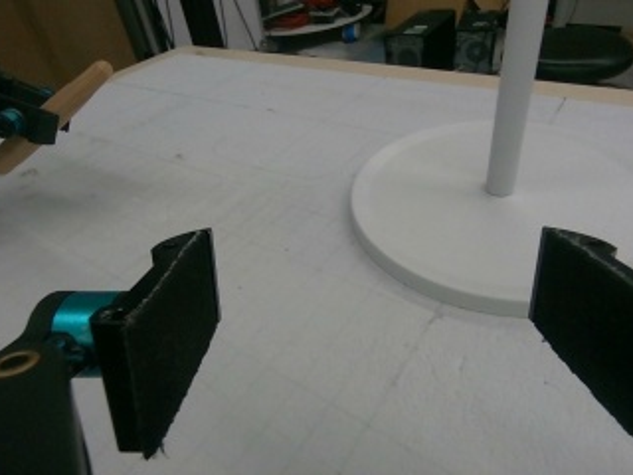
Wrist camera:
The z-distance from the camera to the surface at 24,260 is 32.4 centimeters.
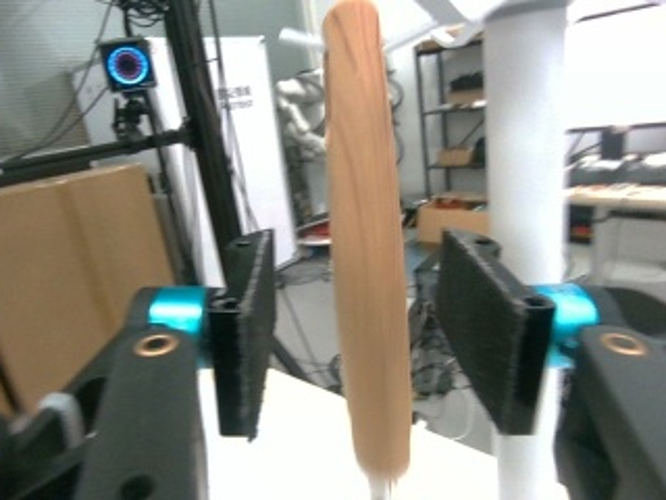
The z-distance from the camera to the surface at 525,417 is 7.6 centimeters.
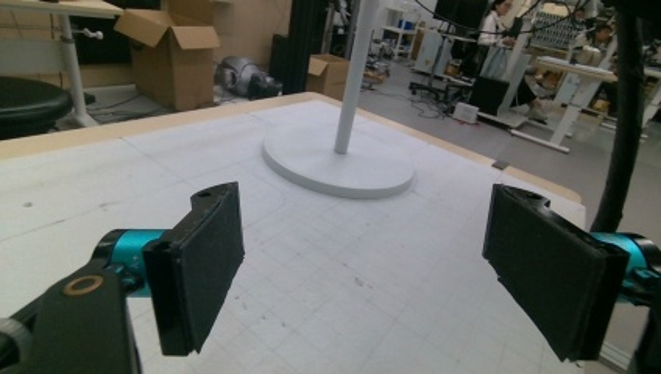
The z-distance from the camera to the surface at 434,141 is 66.8 centimeters.
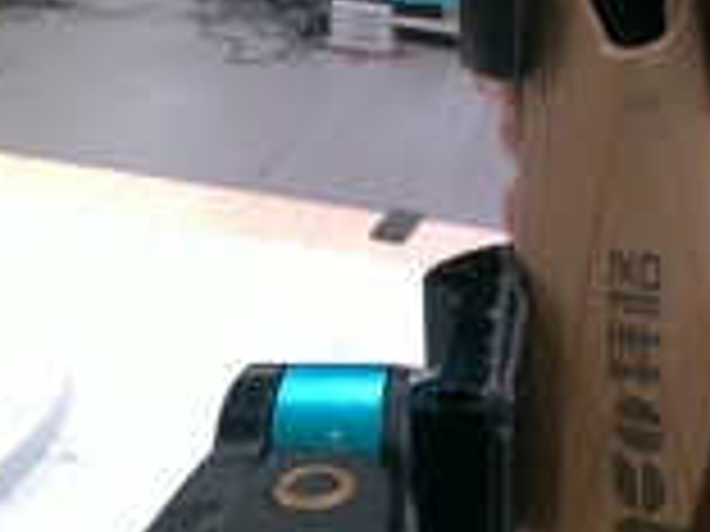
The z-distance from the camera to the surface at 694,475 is 8.2 centimeters.
